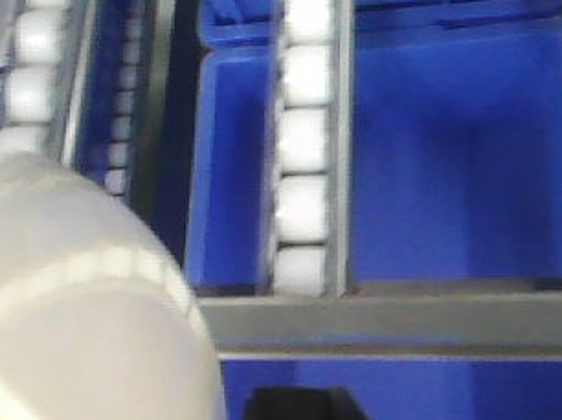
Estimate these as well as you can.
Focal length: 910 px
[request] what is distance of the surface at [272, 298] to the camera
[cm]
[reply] approximately 42.0 cm
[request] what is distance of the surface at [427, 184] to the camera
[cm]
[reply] approximately 97.4 cm
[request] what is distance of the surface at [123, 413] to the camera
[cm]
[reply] approximately 8.1 cm
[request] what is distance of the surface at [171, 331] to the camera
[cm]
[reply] approximately 10.5 cm
